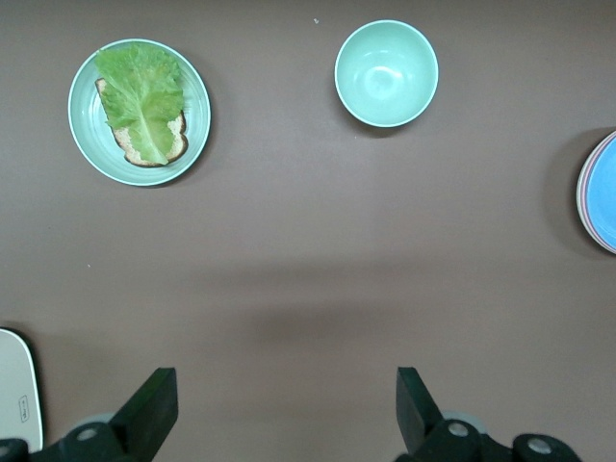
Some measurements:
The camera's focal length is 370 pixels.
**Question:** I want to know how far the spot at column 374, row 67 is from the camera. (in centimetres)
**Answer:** 52.6 cm

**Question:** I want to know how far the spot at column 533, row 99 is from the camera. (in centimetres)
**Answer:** 53.5 cm

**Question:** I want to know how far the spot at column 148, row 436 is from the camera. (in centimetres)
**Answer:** 12.4 cm

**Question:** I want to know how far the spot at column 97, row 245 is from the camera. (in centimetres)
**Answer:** 56.5 cm

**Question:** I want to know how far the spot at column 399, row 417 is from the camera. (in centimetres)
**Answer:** 14.5 cm

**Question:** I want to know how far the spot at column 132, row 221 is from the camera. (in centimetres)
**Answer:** 56.1 cm

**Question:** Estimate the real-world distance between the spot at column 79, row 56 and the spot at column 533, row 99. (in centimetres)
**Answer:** 66.2 cm

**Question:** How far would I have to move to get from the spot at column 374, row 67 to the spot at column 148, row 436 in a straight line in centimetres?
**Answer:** 52.4 cm

